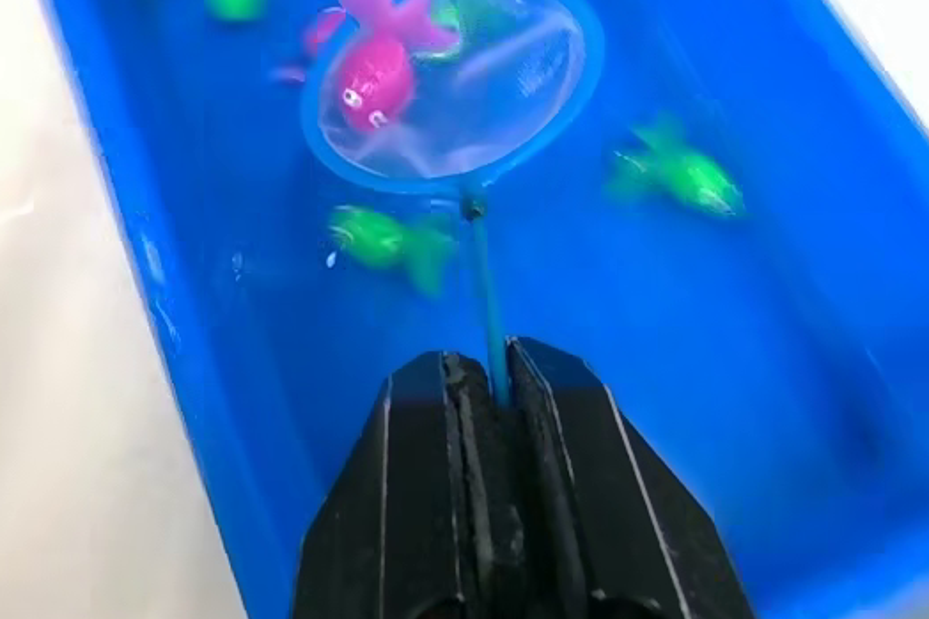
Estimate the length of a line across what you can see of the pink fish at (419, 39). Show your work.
Real size ≈ 2.8 cm
Edges: (355, 45), (458, 37)
Apparent size = √((458 − 355)² + (45 − 37)²) = 103 px
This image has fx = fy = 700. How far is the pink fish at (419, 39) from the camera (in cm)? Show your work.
Depth = focal length × real size / apparent size = 700 × 2.8 / 103 = 19.0 cm
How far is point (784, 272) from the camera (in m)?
0.202
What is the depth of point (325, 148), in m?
0.173
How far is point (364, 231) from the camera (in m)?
0.201
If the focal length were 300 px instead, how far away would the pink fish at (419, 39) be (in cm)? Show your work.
Depth = focal length × real size / apparent size = 300 × 2.8 / 103 = 8.2 cm
